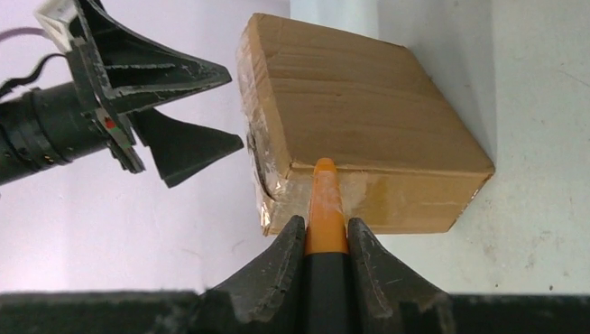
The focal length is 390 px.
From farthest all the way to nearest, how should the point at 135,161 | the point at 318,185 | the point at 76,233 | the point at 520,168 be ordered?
1. the point at 76,233
2. the point at 135,161
3. the point at 520,168
4. the point at 318,185

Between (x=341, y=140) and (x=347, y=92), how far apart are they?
0.061 m

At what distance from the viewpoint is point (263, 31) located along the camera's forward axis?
1.127ft

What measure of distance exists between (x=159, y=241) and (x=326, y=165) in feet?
2.318

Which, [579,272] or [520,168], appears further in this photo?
[520,168]

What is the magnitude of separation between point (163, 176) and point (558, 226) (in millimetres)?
310

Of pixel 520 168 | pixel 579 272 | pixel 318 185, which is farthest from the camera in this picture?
pixel 520 168

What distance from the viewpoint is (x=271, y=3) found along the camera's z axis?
3.216ft

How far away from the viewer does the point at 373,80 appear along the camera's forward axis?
0.329 meters

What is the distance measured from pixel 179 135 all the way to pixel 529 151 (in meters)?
0.292

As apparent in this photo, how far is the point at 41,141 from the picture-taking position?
29.4 cm

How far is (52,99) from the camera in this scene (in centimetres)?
29.9

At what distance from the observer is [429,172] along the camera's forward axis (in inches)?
10.39

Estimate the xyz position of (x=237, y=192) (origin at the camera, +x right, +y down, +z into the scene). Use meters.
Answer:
(-0.125, 0.057, 0.872)

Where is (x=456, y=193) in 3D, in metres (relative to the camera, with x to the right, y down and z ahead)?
(0.124, 0.020, 0.288)

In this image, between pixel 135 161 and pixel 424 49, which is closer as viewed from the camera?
pixel 135 161

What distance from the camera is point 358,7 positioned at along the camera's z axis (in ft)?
1.730

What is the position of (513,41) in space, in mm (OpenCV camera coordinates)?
(157, -91, 267)

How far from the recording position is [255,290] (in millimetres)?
82

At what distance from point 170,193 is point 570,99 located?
0.750 metres

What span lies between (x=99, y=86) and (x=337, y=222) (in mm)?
196

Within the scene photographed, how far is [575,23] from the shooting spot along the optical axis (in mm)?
222
